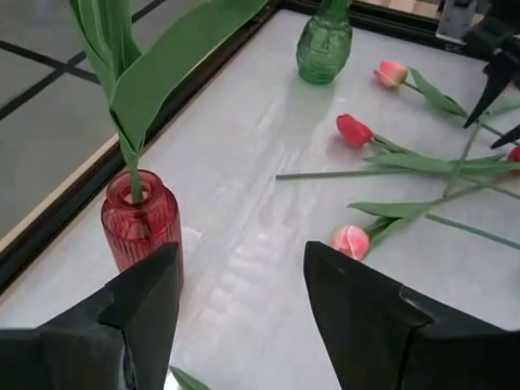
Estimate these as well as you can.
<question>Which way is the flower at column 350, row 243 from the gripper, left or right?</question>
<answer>Right</answer>
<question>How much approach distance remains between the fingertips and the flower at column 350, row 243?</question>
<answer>~18.1 centimeters</answer>
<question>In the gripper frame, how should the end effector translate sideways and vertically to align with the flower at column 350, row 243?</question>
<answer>Right by 11.3 centimeters; down by 8.7 centimeters</answer>
